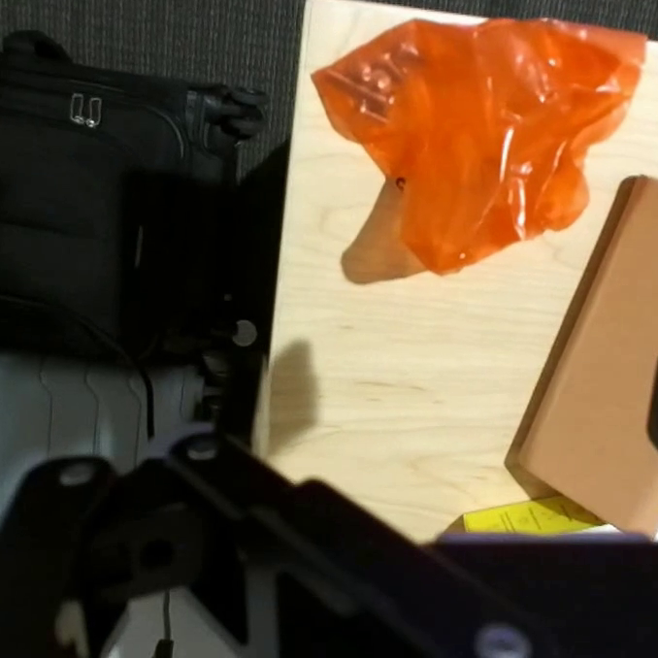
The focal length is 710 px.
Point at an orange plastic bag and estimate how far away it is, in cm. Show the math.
Pixel: (475, 106)
Edge pixels: (379, 166), (642, 64)
Size in the image = √((642 - 379)² + (166 - 64)²) = 282 px
Real size ≈ 12.0 cm
Depth = focal length × real size / size in the image = 710 × 12.0 / 282 = 30.2 cm
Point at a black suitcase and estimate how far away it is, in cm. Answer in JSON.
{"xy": [17, 174], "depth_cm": 83.3}
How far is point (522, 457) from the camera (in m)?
0.376
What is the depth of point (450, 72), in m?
0.303
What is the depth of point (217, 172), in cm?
88.6
